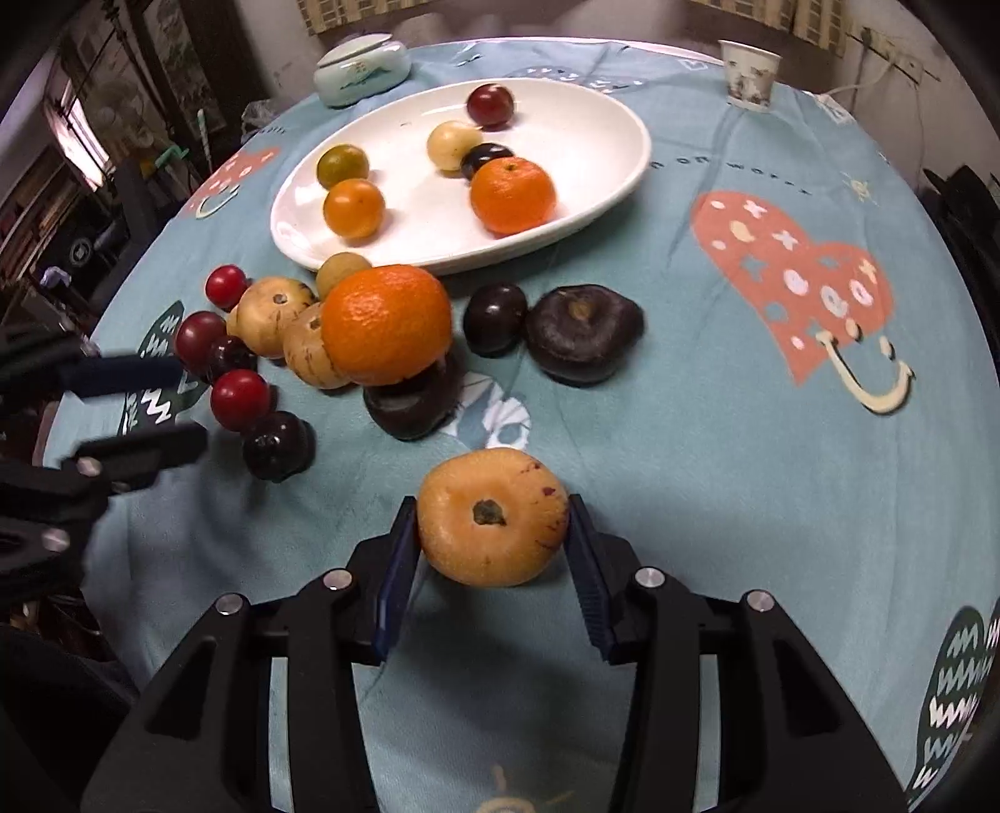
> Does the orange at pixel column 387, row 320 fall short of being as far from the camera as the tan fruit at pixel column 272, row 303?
yes
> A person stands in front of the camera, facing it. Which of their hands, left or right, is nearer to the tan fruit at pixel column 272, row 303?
right
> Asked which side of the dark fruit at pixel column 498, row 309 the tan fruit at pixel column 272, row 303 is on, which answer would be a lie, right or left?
right
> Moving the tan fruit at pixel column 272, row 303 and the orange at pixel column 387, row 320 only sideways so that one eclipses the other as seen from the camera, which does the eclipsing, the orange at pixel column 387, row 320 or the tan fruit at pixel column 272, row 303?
the orange
